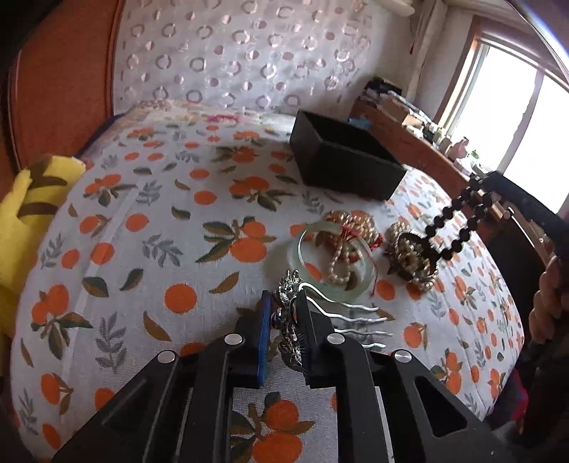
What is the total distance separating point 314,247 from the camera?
0.604 ft

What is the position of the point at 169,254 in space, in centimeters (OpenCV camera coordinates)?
(-8.2, 0.9, 14.1)

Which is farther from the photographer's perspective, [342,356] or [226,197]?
[226,197]

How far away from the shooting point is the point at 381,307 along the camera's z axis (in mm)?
160

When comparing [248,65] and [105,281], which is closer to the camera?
[105,281]

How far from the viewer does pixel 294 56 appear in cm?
144.6

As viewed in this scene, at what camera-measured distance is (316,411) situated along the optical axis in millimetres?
98

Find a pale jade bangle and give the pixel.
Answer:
(300, 261)

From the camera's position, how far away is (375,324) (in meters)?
0.148

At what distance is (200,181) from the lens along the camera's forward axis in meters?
0.202

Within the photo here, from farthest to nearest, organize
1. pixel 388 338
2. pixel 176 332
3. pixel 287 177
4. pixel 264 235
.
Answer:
pixel 287 177 → pixel 264 235 → pixel 388 338 → pixel 176 332

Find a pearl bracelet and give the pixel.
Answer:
[413,256]

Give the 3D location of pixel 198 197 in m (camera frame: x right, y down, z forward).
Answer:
(-0.078, -0.041, 0.187)

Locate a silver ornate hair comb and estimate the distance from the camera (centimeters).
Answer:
[290,322], 10.9 centimeters

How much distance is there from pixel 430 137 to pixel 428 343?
1.995 m

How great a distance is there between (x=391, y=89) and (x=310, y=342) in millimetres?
2404

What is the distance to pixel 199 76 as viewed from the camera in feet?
4.619

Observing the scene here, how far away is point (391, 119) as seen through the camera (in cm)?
150.8

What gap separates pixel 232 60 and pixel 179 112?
97.3 centimetres

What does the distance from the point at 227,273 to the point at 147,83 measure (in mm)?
2186
